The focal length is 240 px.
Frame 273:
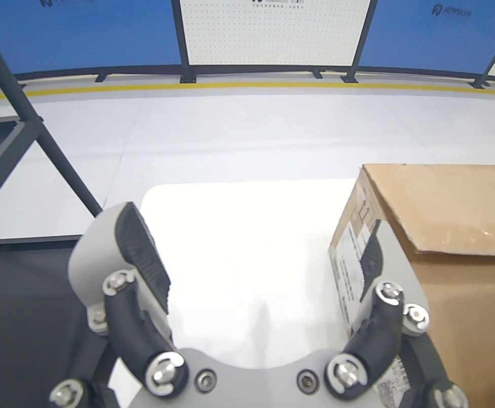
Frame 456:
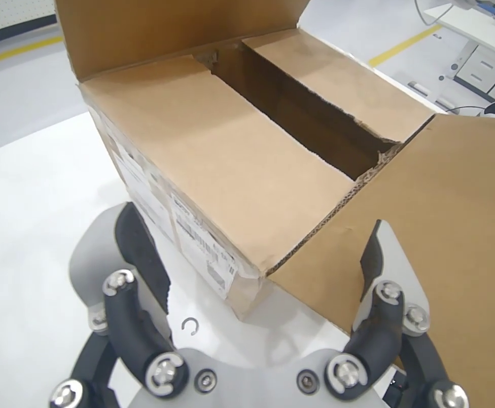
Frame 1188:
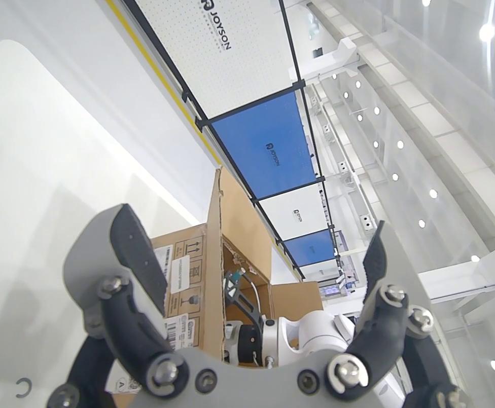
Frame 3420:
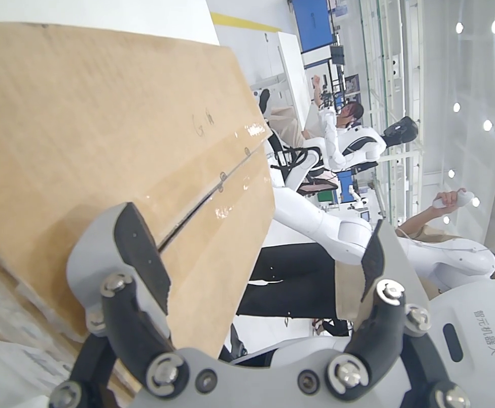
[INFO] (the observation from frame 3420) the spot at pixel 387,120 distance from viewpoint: 5.78 m
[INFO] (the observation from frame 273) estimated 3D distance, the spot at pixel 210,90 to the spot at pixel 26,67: 1.56 m
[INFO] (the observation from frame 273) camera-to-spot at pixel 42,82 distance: 2.11 m
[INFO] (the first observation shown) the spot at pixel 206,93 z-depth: 2.02 m
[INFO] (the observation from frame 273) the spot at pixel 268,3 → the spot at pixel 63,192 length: 1.91 m
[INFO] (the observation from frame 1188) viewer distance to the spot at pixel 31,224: 0.29 m
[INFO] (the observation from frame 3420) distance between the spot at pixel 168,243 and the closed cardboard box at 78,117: 0.08 m
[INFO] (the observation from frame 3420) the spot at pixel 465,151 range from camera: 5.05 m
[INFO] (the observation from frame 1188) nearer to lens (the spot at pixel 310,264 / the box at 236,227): The box at 236,227
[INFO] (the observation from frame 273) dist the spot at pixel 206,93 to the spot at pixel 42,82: 1.48 m
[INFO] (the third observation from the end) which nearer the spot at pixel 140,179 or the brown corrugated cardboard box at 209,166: The brown corrugated cardboard box at 209,166
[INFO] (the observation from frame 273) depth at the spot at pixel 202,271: 0.34 m
